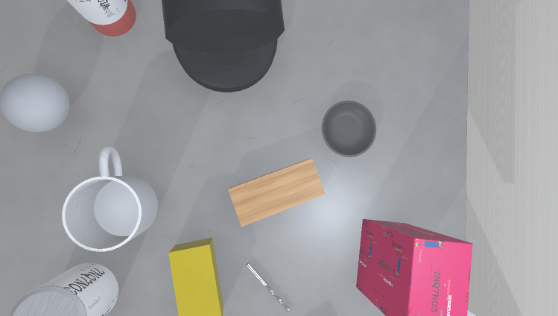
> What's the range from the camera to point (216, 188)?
517 mm
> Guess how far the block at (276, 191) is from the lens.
499 mm
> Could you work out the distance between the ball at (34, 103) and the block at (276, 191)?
300 mm
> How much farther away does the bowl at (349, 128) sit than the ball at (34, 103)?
103 mm
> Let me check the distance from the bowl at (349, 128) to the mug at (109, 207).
341 mm
